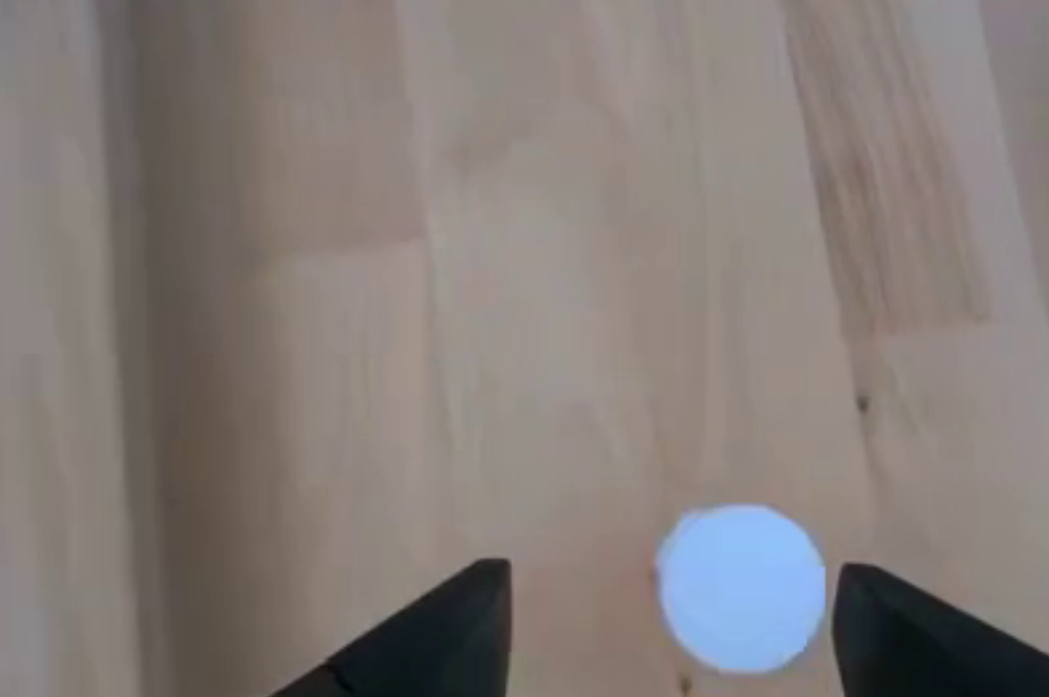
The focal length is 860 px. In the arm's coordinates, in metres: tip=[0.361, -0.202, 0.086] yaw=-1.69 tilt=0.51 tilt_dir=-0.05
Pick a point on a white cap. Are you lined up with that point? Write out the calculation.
White cap: at (741, 573)
Going straight down, the gripper lands at: (669, 606)
Error right in the picture ≈ 0.011 m
Error up in the picture ≈ 0.005 m
Picture right, in the arm's axes = (cos(yaw), sin(yaw)) = (cos(-1.69), sin(-1.69)) = (-0.119, -0.993)
Picture up, in the arm's axes = (-sin(yaw), cos(yaw)) = (0.993, -0.119)
Move = error right * picture right + error up * picture up = 0.011 * (-0.119, -0.993) + 0.005 * (0.993, -0.119) = (0.004, -0.012) m
Target = tip + move = (0.361, -0.202) + (0.004, -0.012) = (0.365, -0.214) m
Length of the move = sqrt(0.004^2 + (-0.012)^2) = 0.013 m
Lined up (within 0.02 m)? 0.013 < 0.02, so yes
